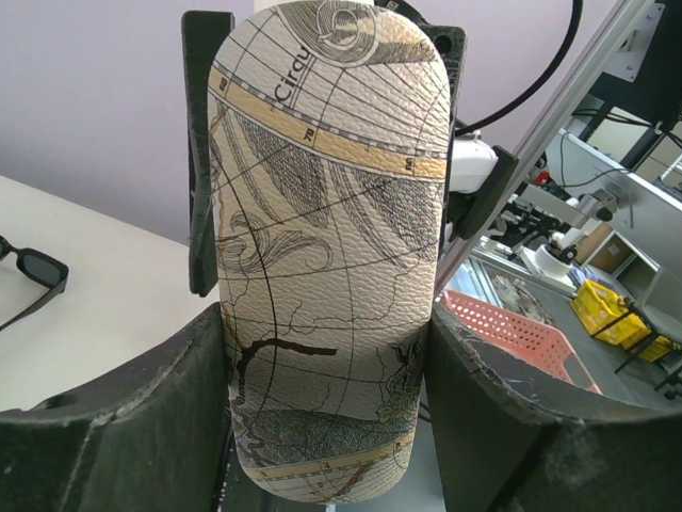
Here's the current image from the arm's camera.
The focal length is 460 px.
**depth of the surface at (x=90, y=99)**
Depth: 70.6 centimeters.

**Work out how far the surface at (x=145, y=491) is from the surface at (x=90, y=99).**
Just about 77.8 centimeters.

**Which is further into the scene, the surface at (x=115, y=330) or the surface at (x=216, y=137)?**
My answer is the surface at (x=115, y=330).

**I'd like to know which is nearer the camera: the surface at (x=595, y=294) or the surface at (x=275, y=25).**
The nearer one is the surface at (x=275, y=25).

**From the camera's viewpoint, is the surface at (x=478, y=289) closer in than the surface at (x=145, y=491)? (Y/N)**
N

